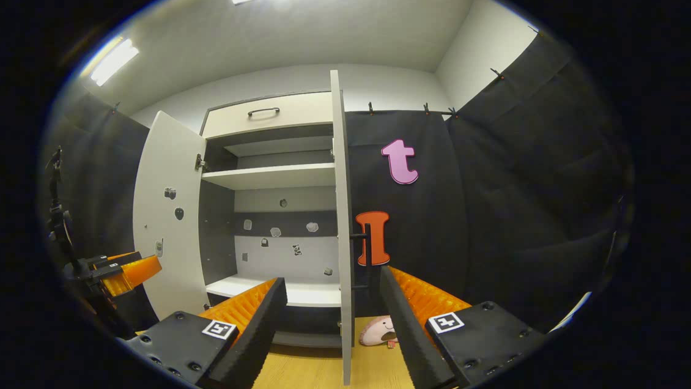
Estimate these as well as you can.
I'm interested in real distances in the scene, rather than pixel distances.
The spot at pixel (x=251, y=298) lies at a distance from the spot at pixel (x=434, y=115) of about 139.2 centimeters.
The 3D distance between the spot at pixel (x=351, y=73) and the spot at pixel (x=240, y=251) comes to 216.8 centimeters.
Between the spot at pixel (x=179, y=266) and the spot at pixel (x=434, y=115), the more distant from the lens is the spot at pixel (x=434, y=115).
